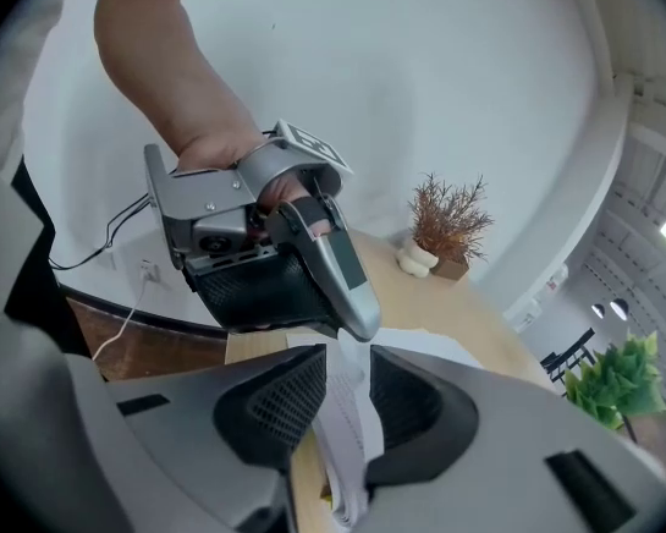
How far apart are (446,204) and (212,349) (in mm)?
1068

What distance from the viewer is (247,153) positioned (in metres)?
0.115

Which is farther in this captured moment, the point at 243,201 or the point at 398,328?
the point at 398,328

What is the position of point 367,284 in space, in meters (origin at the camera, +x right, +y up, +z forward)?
(0.024, -0.013, 0.129)

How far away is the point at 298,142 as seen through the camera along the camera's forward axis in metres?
0.127

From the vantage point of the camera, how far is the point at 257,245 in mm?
139

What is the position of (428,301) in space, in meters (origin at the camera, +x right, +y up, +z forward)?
(0.230, -0.087, 0.414)

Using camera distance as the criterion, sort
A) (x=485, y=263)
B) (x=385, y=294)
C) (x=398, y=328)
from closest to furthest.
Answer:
(x=398, y=328) → (x=385, y=294) → (x=485, y=263)

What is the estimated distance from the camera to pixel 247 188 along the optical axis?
0.116 meters

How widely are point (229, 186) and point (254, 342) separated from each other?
5.85 inches

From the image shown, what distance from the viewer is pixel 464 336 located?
0.359m

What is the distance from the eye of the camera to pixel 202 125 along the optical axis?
107mm

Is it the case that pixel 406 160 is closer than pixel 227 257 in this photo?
No

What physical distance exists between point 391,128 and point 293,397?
0.552 m

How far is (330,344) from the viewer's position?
21.2 centimetres

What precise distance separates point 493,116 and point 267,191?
2.541 feet

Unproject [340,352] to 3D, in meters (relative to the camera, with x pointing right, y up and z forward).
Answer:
(0.008, -0.101, 0.206)

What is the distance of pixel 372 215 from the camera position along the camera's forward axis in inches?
22.24

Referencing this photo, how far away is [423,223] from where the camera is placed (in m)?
0.412

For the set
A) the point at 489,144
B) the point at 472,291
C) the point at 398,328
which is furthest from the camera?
the point at 472,291

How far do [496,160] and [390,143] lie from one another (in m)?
0.488

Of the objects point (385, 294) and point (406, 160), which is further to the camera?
point (406, 160)

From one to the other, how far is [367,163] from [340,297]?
17.82 inches
